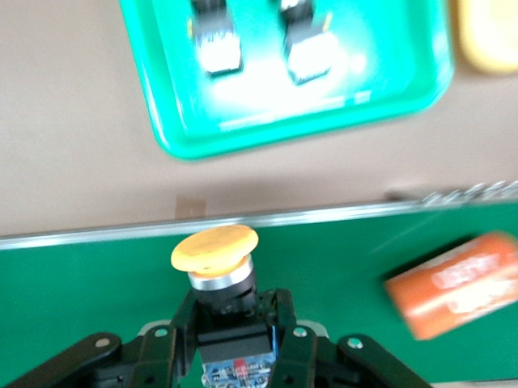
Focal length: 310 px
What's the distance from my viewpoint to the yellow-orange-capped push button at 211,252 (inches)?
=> I'd say 5.1 inches.
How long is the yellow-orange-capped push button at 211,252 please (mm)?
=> close to 38 millimetres
